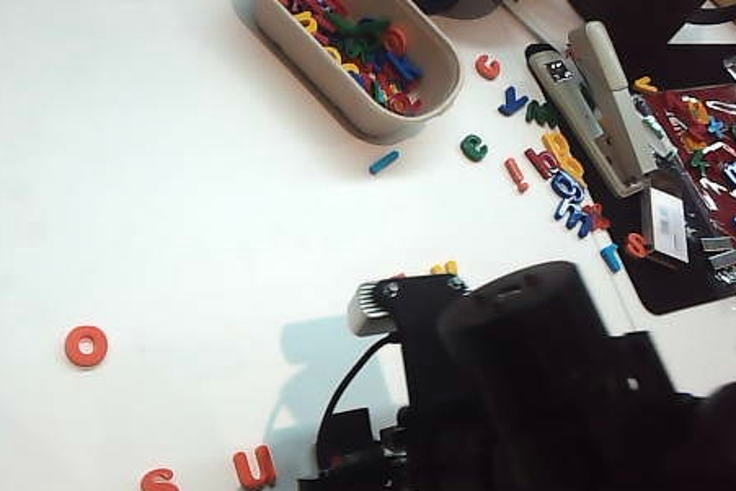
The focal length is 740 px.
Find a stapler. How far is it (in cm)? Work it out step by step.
Location: (607, 128)
Edges: (573, 60), (628, 194)
Apparent span = √((628 - 573)² + (194 - 60)²) = 145 px
Real span ≈ 14.1 cm
Distance = focal length · real span / apparent span = 740 · 14.1 / 145 = 72.0 cm
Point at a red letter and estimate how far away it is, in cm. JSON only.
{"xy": [155, 483], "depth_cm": 42.6}
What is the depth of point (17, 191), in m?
0.468
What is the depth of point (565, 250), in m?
0.633
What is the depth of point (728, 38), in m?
0.867
